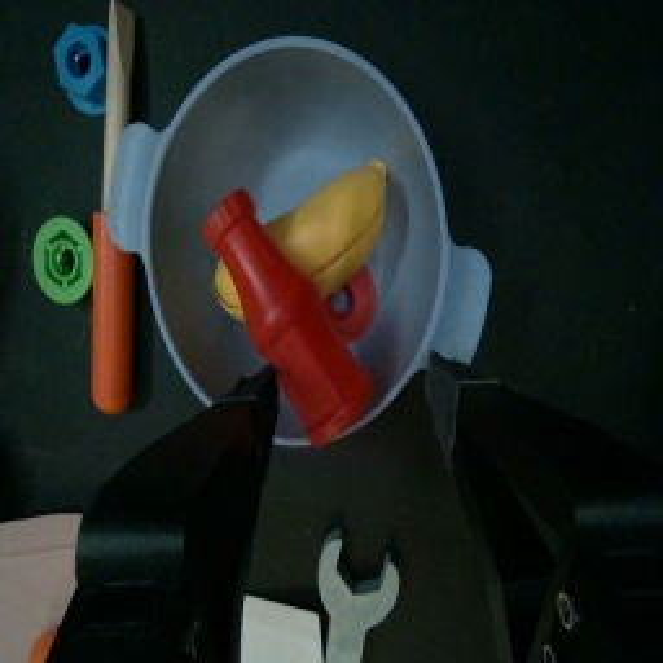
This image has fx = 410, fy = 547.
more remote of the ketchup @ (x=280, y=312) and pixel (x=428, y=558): pixel (x=428, y=558)
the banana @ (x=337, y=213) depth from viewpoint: 0.164 meters
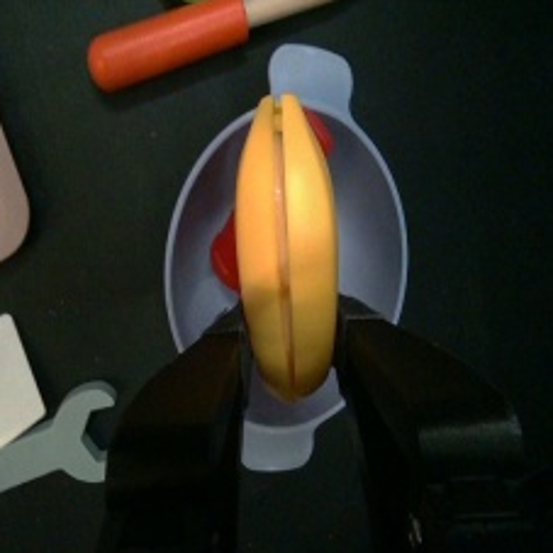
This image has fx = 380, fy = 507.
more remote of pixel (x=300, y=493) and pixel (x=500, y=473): pixel (x=300, y=493)
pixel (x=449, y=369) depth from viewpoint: 0.088 meters
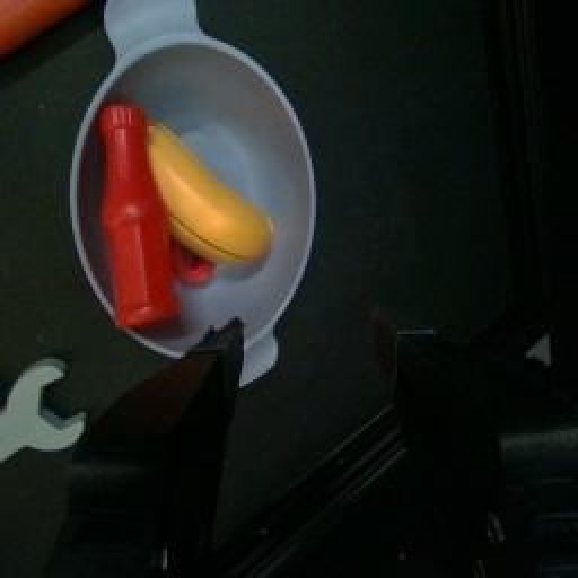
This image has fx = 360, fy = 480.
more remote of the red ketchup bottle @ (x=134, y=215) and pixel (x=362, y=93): pixel (x=362, y=93)
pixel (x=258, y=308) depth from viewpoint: 0.209 meters
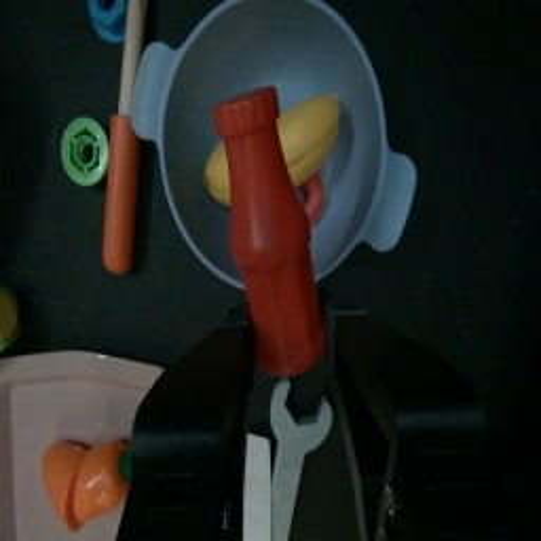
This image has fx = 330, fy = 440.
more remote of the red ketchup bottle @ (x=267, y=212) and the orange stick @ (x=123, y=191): the orange stick
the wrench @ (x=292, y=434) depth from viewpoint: 0.232 meters
